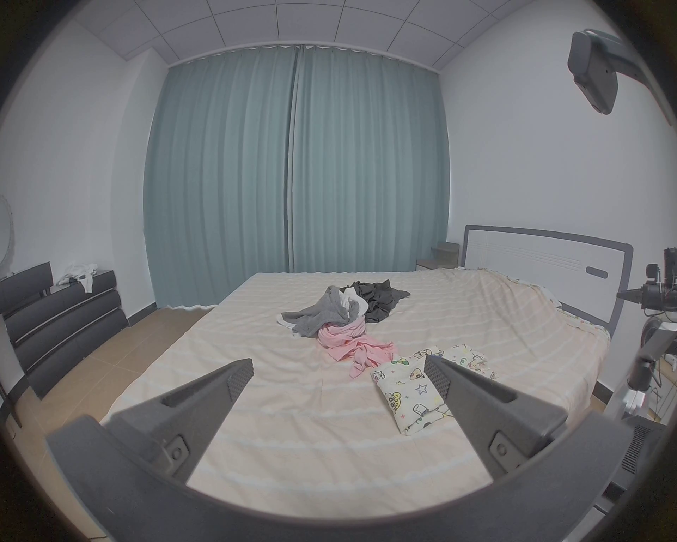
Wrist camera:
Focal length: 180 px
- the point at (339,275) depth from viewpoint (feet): 4.7
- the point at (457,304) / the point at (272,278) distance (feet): 4.0
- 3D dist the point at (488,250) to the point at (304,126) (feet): 6.6
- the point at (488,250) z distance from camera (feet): 4.3
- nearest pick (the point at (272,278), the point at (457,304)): point at (457,304)
